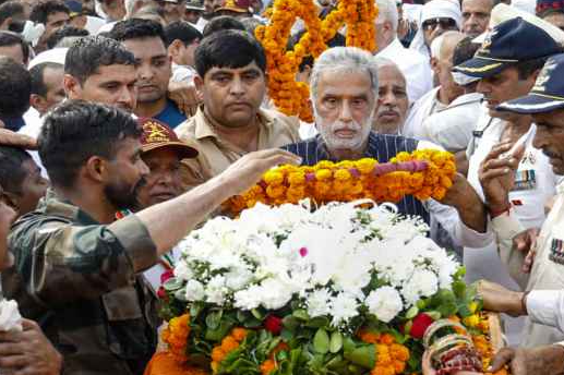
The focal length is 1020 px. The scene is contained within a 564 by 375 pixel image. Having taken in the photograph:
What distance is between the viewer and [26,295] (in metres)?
3.48

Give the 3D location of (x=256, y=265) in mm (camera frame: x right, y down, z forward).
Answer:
(-87, 273, 3587)

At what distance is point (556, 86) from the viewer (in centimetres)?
387

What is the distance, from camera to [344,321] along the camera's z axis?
3409 mm

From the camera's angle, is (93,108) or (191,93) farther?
(191,93)

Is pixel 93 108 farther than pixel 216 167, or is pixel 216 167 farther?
pixel 216 167

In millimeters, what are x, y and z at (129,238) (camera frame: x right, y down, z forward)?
(-486, 161, 3286)

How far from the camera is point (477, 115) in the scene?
6123 millimetres

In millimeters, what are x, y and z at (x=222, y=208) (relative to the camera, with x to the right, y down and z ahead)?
(-265, 94, 4542)

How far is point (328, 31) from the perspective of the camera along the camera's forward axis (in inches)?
224

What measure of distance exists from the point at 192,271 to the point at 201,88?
6.95ft

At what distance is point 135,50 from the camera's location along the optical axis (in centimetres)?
631

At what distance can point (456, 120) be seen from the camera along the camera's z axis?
6149 millimetres

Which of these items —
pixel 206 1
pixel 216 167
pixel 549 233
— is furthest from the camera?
pixel 206 1

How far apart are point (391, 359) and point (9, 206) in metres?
1.36

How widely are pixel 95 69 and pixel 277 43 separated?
968 millimetres

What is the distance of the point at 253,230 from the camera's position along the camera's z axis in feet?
12.2

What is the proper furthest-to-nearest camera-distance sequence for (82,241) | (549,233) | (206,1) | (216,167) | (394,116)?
(206,1), (394,116), (216,167), (549,233), (82,241)

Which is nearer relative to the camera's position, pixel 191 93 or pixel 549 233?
pixel 549 233

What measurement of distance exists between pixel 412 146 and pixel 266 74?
0.99 metres

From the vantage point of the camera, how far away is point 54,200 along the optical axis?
12.0 feet

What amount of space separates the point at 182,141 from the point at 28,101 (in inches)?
67.7

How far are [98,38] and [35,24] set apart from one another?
5.01m
